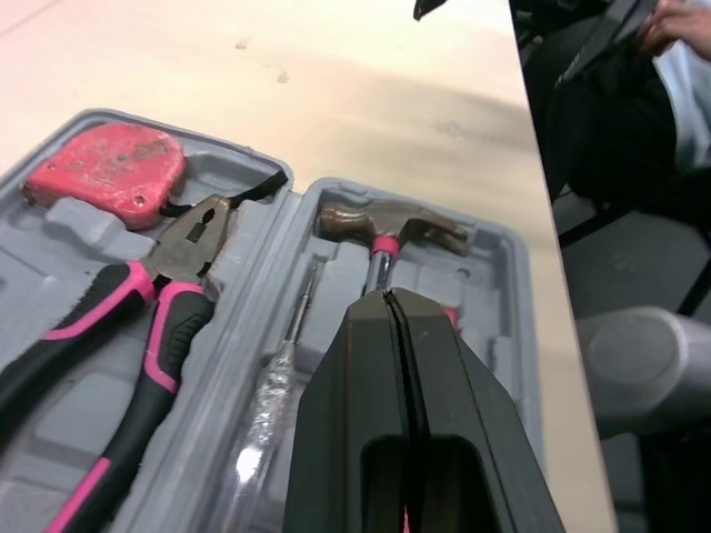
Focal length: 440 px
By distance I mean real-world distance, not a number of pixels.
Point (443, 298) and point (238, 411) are 10.0 cm apart.
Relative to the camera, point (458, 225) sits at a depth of 22.3 cm.
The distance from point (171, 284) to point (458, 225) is 13.8 cm.
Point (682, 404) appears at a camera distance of 28.6 cm.
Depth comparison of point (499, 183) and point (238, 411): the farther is point (499, 183).
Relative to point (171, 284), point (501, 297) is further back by 3.6 cm.
